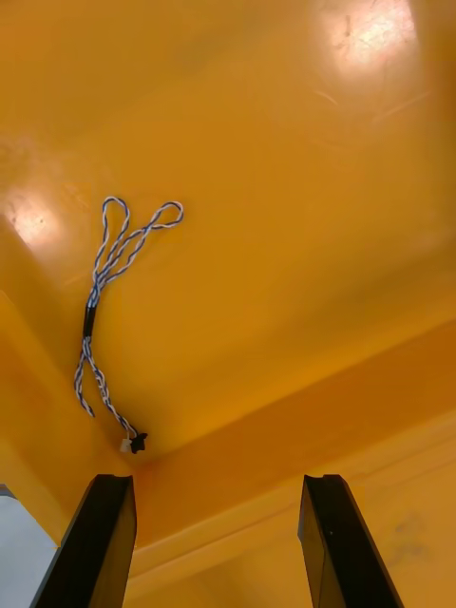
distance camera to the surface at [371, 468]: 19.3 centimeters.
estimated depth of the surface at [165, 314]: 22.9 centimeters.
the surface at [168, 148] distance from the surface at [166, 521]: 20.6 centimeters.
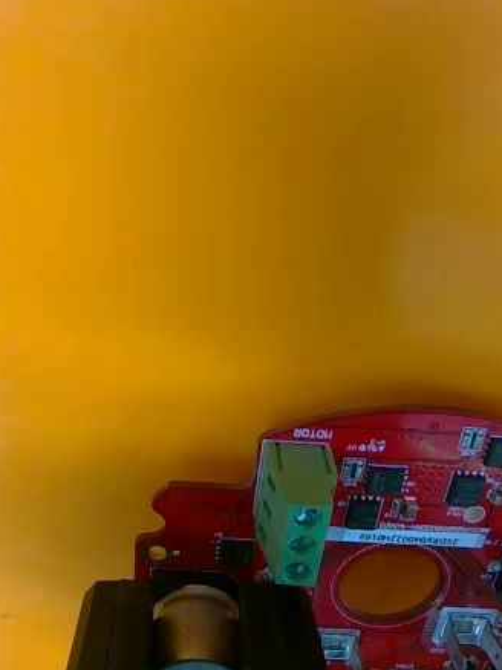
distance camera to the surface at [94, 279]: 8.8 centimeters.
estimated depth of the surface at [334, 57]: 7.4 centimeters.
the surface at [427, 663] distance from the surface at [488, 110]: 11.3 centimeters.
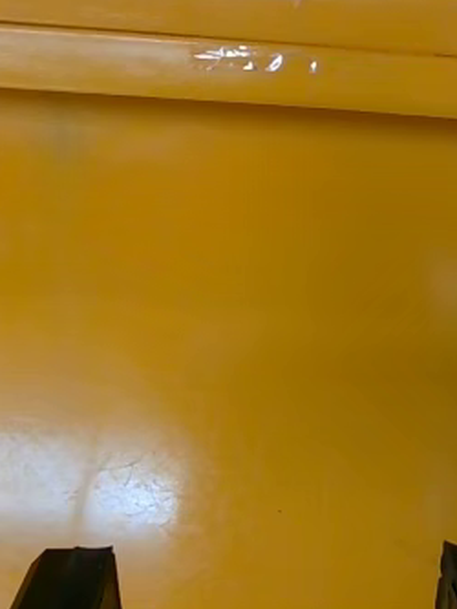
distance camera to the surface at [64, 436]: 28.6 centimeters.
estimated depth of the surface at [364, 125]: 23.7 centimeters.
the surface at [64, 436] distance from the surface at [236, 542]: 8.3 centimeters.
